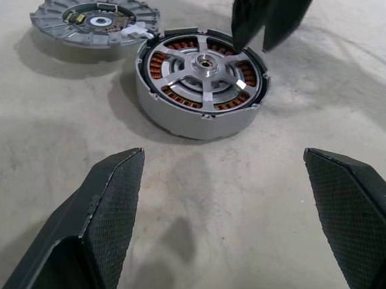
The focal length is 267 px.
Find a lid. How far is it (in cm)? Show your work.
Location: (94, 19)
Edge pixels: (32, 13), (157, 26)
Size in the image = √((157 − 32)² + (26 − 13)²) = 126 px
Actual size ≈ 9.3 cm
Depth = focal length × actual size ÷ size in the image = 267 × 9.3 ÷ 126 = 19.7 cm
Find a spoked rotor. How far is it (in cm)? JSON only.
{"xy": [203, 74], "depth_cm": 18.3}
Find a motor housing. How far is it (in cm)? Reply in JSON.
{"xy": [200, 89], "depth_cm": 17.7}
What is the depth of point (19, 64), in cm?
19.6
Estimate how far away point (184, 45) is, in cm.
20.3
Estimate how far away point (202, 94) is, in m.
0.174
